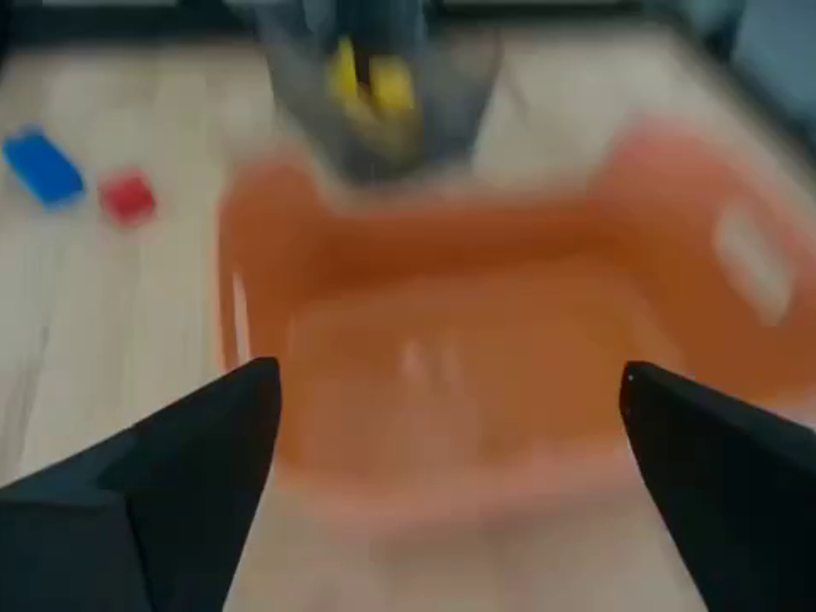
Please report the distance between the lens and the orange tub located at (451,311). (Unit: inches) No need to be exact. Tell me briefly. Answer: Around 14 inches.
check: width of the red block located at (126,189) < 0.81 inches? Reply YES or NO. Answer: NO
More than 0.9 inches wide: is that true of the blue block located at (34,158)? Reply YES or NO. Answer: YES
